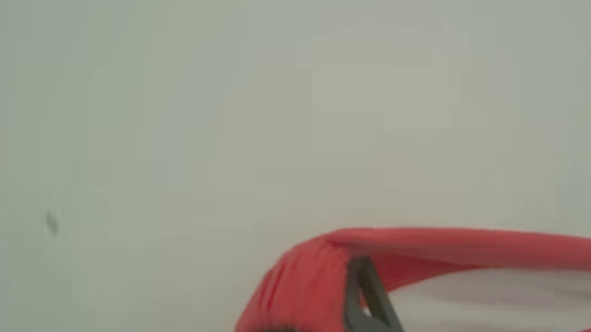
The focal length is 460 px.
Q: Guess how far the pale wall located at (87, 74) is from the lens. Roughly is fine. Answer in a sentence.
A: The camera sees the pale wall located at (87, 74) at a depth of 20 cm.
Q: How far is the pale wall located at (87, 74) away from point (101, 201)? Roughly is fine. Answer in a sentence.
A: The direct distance between the pale wall located at (87, 74) and point (101, 201) works out to 5 cm.
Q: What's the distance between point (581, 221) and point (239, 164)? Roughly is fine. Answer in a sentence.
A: Measured point to point, point (581, 221) and point (239, 164) are 33 cm apart.
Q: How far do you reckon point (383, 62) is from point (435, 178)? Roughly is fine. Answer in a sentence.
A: Point (435, 178) lies at a distance from point (383, 62) of about 8 cm.
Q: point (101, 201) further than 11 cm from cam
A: yes
